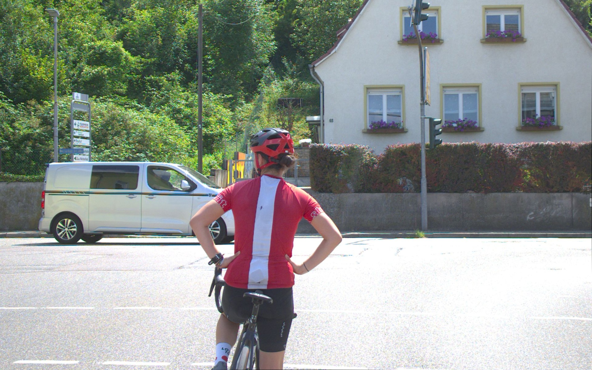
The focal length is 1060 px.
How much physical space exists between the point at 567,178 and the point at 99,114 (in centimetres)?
1595

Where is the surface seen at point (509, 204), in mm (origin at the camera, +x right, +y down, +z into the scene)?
(6108, 668, 29982)

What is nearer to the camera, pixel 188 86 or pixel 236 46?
pixel 188 86

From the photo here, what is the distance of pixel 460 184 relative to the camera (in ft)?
98.8

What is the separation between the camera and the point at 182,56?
54.1m

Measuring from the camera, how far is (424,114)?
35560 mm

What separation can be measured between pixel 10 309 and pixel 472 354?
5518 mm

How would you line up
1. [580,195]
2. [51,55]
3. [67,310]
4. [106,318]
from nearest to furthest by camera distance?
[106,318]
[67,310]
[580,195]
[51,55]

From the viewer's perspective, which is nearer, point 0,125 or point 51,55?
point 0,125

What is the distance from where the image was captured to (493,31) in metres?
35.4

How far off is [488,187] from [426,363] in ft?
72.9

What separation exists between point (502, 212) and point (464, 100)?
7.07 m

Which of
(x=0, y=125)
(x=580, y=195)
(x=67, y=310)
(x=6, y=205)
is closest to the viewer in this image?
(x=67, y=310)

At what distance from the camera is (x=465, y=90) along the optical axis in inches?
1403

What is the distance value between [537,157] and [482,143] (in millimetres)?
1602

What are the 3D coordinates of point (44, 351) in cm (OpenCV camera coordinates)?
(-211, 144, 896)

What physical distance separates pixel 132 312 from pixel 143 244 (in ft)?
39.2

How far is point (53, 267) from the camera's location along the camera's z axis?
56.0ft

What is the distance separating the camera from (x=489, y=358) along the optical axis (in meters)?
8.71

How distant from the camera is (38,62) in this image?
36.9 meters

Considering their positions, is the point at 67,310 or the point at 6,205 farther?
the point at 6,205

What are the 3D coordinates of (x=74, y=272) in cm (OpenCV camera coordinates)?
(-337, 139, 1621)

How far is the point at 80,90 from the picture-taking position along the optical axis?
39.2 m
